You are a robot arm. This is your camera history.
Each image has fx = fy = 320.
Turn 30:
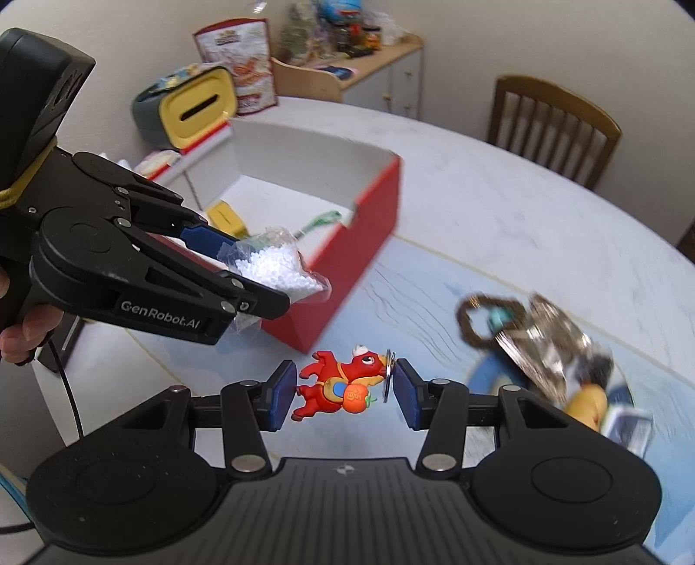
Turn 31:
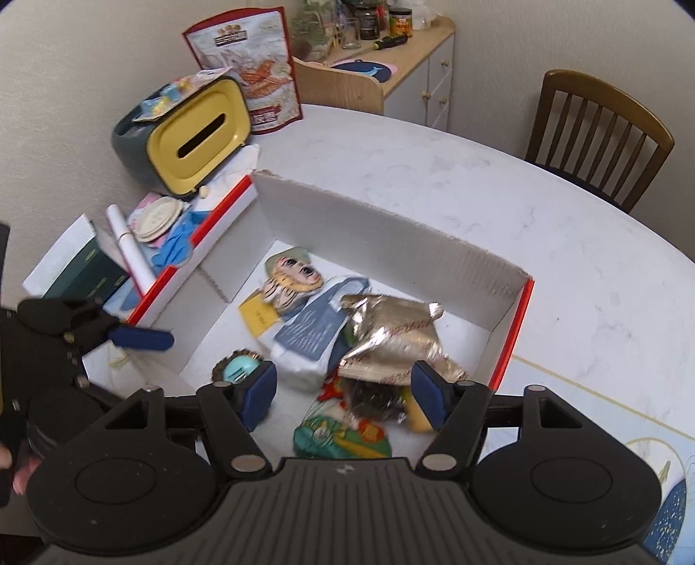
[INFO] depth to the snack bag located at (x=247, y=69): 42 cm
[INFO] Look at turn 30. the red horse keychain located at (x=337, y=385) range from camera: 13 cm
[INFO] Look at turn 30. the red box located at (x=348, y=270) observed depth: 34 cm
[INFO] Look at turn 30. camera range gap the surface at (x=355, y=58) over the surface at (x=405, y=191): 32 cm
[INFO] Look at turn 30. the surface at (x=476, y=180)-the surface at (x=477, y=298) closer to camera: The surface at (x=477, y=298)
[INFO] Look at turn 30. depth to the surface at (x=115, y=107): 48 cm
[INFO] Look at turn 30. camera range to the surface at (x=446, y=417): 8 cm
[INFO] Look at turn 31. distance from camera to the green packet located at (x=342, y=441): 25 cm
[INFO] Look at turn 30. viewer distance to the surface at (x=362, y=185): 39 cm
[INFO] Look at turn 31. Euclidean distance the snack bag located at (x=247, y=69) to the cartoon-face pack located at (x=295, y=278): 38 cm
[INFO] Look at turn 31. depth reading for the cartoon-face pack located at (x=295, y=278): 31 cm
